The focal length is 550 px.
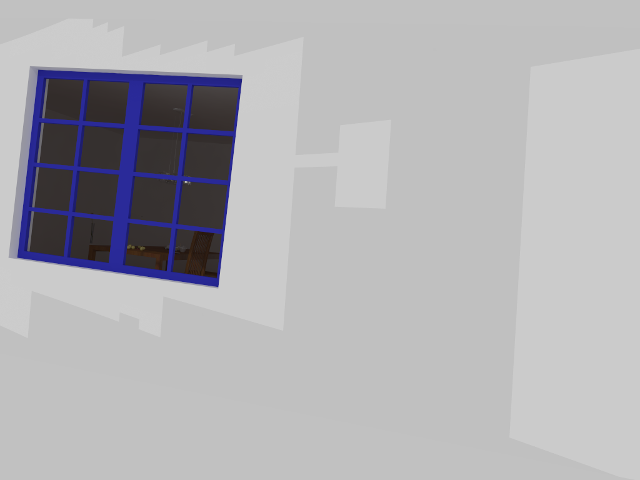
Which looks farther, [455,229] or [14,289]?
[14,289]

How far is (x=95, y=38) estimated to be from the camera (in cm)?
397

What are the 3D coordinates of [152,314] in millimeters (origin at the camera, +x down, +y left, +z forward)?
(513, 1149, 3809)

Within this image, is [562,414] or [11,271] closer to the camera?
[562,414]

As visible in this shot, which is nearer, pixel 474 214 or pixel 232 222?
pixel 474 214

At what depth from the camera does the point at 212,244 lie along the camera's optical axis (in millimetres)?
9357

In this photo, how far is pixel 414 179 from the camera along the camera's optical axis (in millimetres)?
3391

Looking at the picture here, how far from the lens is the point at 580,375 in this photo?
314 centimetres

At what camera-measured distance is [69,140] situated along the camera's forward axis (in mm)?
8440

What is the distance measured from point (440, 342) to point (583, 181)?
48.6 inches

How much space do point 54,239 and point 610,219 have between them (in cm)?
770

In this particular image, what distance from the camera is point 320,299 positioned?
3521 mm

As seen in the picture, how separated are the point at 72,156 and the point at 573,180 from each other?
7.57 meters

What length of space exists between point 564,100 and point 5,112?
153 inches

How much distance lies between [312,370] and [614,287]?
1.84 meters

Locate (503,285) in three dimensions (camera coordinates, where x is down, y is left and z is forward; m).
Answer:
(0.27, -1.08, 3.25)

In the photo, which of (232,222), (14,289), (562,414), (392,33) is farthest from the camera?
(14,289)

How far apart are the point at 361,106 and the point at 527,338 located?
5.63 ft

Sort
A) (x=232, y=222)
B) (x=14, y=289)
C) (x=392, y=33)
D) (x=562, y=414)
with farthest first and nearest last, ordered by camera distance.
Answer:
(x=14, y=289), (x=232, y=222), (x=392, y=33), (x=562, y=414)

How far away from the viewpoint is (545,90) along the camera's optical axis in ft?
10.5

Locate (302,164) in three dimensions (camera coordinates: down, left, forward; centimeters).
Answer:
(-49, 11, 357)

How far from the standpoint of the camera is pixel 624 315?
10.1 ft

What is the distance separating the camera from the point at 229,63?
12.2ft
